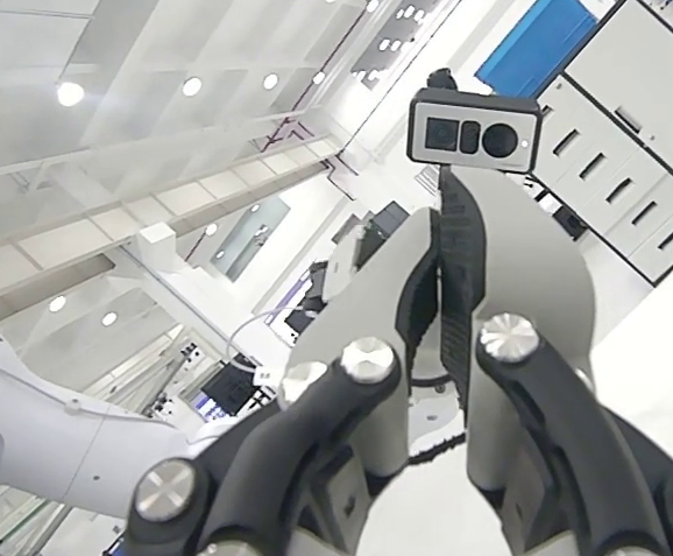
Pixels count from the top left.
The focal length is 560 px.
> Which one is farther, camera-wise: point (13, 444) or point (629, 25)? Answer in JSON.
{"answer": "point (629, 25)"}
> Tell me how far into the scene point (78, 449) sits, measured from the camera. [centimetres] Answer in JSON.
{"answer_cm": 54.1}
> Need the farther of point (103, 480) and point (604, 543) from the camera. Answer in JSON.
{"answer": "point (103, 480)"}
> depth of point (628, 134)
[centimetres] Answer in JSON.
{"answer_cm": 189.6}
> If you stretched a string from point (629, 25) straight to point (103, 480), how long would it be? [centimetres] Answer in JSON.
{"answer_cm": 205.9}
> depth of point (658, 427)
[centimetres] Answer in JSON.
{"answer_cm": 39.3}
